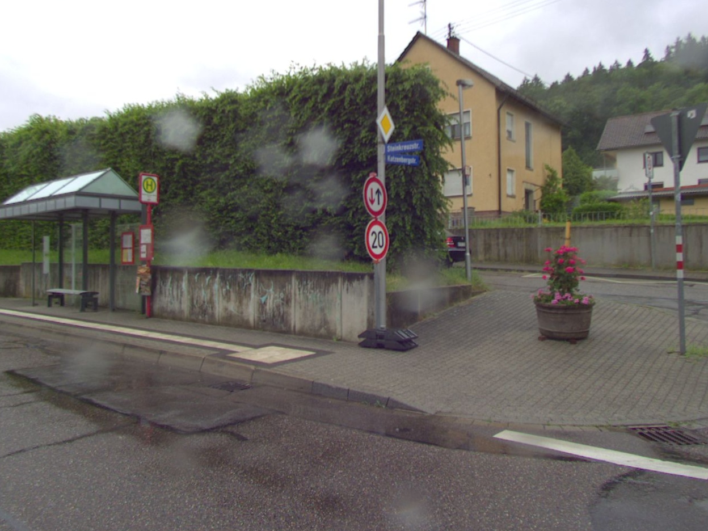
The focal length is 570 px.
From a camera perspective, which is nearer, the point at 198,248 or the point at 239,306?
the point at 239,306

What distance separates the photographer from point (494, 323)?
30.2ft

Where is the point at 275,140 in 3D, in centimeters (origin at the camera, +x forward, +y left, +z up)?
(1242, 175, 271)

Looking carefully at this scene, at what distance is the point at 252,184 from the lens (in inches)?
505

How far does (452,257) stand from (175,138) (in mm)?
7894

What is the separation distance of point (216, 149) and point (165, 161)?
208 centimetres

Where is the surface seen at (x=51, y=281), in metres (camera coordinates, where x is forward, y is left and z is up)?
(16.04, 8.79, -0.46)

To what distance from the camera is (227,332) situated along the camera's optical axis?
9.93 m

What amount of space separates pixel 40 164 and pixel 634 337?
18325 millimetres

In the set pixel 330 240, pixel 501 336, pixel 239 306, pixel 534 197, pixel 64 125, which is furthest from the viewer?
pixel 534 197

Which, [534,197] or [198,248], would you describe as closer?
[198,248]

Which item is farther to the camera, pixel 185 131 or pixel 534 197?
pixel 534 197

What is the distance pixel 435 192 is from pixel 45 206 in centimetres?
849

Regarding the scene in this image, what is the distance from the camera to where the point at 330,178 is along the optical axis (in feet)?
38.7

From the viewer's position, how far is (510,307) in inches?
399

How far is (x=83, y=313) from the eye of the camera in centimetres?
1341

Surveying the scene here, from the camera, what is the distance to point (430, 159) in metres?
10.4

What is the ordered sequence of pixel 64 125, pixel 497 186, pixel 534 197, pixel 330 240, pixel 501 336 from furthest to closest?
pixel 534 197 → pixel 497 186 → pixel 64 125 → pixel 330 240 → pixel 501 336

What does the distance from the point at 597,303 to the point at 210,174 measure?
9709 millimetres

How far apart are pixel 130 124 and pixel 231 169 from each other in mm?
3579

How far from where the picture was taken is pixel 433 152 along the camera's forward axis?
409 inches

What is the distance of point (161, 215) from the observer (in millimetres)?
16074

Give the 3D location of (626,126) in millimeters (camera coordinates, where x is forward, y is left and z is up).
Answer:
(57494, -27154, 13504)
